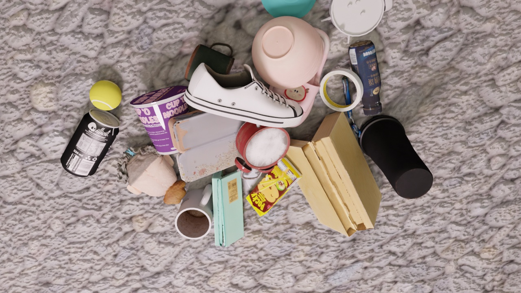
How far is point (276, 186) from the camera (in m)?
0.870
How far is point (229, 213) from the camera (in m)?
0.864
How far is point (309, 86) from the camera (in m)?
0.785
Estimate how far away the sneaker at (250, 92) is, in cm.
73.3
